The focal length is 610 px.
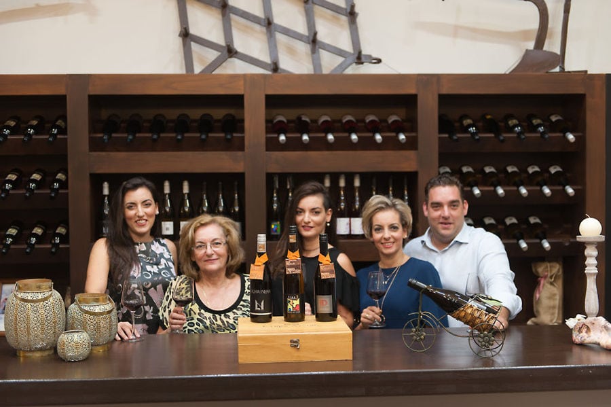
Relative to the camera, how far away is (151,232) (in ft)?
9.97

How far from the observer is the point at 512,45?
4.08m

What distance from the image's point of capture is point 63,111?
12.6 feet

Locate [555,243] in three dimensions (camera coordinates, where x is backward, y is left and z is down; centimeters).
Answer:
(-373, -153, 24)

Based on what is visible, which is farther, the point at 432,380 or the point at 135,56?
the point at 135,56

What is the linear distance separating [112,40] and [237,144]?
1.10 m

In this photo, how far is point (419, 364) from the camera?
5.61 feet

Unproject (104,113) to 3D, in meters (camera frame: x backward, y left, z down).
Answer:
(-3.84, 1.26, -0.57)

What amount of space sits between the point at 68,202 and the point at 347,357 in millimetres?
2332

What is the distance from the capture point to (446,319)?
104 inches

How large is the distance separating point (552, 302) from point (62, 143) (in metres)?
3.15

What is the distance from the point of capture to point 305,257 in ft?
9.24

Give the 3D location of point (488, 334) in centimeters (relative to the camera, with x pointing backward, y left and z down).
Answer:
(-180, -54, 39)

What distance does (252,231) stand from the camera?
3.55 metres

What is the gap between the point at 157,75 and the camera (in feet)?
11.5

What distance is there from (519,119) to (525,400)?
2620mm

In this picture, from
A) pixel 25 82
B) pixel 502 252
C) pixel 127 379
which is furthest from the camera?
pixel 25 82

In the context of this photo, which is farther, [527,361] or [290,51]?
[290,51]

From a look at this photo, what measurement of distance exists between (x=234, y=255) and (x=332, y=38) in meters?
1.97

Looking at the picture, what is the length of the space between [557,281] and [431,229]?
1387mm

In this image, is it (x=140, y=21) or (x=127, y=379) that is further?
(x=140, y=21)

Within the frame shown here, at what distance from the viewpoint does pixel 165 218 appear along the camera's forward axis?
3795mm

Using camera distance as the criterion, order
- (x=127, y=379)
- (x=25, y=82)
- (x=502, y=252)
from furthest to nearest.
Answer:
1. (x=25, y=82)
2. (x=502, y=252)
3. (x=127, y=379)
